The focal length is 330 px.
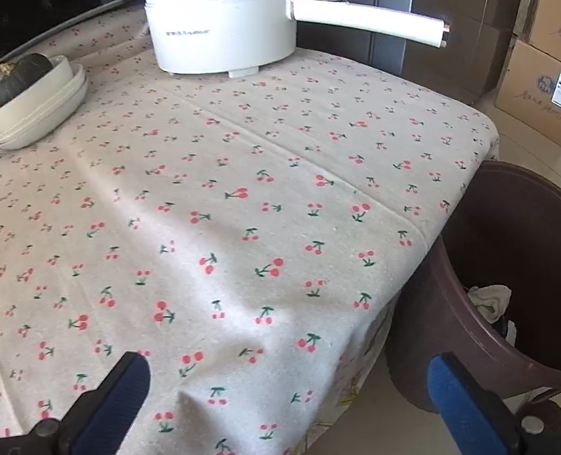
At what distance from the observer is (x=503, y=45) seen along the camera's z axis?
2.873ft

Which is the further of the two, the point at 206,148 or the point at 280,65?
the point at 280,65

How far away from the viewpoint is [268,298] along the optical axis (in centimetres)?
18.6

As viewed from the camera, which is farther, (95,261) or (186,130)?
(186,130)

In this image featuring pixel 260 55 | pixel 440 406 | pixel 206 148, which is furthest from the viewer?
pixel 260 55

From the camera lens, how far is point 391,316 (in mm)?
355

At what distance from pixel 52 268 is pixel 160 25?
341mm

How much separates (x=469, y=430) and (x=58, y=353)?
23.5cm

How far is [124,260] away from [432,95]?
40.2cm

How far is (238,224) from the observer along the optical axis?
230 mm

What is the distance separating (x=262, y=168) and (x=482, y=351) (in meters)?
0.230

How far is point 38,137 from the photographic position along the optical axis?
13.94 inches

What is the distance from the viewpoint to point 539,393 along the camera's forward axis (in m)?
0.387

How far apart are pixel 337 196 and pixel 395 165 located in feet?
0.234

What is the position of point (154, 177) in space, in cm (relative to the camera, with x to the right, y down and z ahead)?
(-10.9, -4.5, 27.3)

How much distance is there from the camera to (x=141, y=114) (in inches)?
14.31

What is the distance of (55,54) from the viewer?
1.349ft

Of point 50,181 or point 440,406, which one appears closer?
point 440,406

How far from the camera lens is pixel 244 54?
399 millimetres

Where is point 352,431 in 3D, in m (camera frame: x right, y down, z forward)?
(0.102, 0.288, 0.400)

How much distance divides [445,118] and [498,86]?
1.074 m

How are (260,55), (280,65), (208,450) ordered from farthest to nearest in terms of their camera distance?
(280,65) → (260,55) → (208,450)

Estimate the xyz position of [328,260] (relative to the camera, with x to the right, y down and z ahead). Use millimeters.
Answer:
(30, 20, 206)
